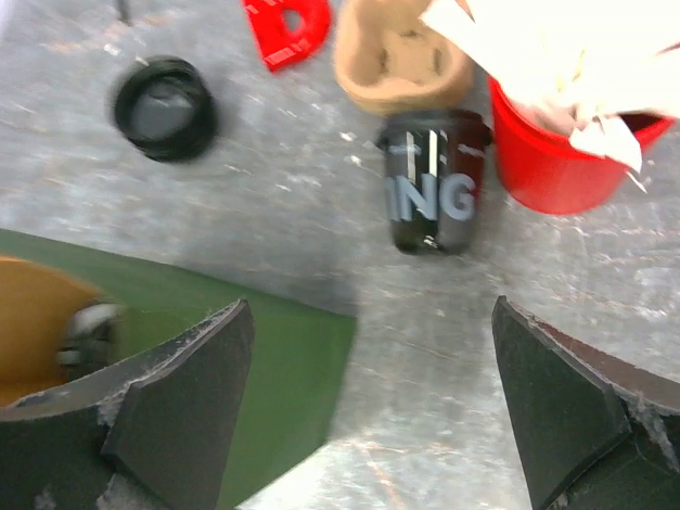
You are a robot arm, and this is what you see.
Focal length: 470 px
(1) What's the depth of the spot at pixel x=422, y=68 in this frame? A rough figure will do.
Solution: 0.39 m.
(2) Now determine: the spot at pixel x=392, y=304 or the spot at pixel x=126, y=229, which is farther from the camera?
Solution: The spot at pixel x=126, y=229.
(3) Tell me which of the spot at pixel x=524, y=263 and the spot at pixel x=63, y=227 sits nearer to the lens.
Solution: The spot at pixel x=524, y=263.
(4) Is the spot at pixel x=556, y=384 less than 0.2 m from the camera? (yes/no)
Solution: Yes.
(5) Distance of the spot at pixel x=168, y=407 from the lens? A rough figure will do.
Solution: 0.09 m.
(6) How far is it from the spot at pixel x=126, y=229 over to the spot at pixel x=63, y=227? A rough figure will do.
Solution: 0.09 m.
